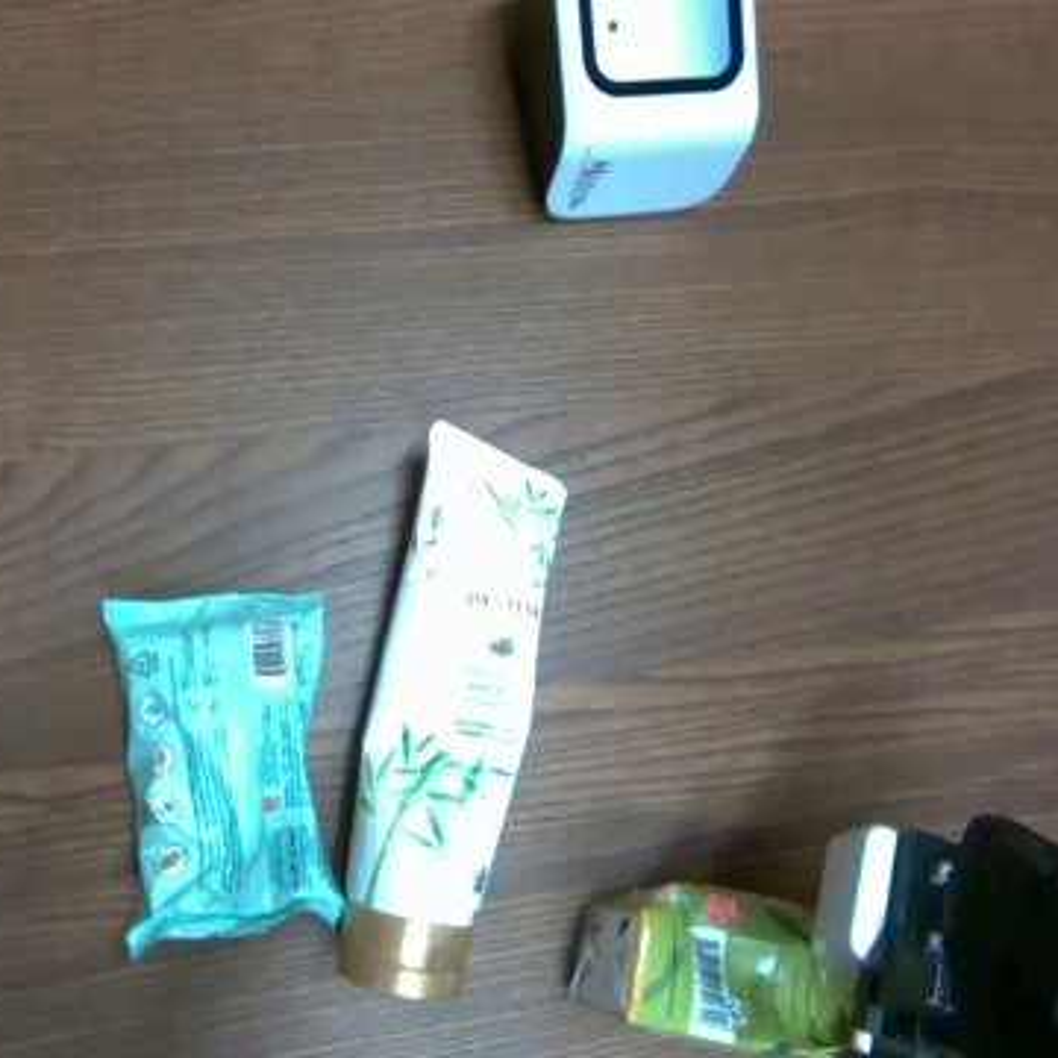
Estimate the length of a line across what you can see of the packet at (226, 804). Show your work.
True span ≈ 12.7 cm
Edge pixels: (212, 596), (235, 936)
Span in pixels = sqrt((235 - 212)^2 + (936 - 596)^2) = 341 px
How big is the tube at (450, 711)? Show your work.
True span ≈ 20.3 cm
Edge pixels: (390, 990), (506, 456)
Span in pixels = sqrt((506 - 390)^2 + (990 - 456)^2) = 546 px
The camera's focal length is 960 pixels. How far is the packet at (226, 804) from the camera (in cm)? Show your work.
Depth = focal length * true span / span in pixels = 960 * 12.7 / 341 = 35.8 cm
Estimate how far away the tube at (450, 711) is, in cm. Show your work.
Depth = focal length * true span / span in pixels = 960 * 20.3 / 546 = 35.7 cm
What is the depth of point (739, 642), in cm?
42.5
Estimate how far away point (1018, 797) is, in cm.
43.4
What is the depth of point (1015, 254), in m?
0.491
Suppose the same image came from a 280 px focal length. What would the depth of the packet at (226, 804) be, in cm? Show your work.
Depth = focal length * true span / span in pixels = 280 * 12.7 / 341 = 10.4 cm
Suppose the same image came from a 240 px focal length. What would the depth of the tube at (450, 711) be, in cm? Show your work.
Depth = focal length * true span / span in pixels = 240 * 20.3 / 546 = 8.9 cm
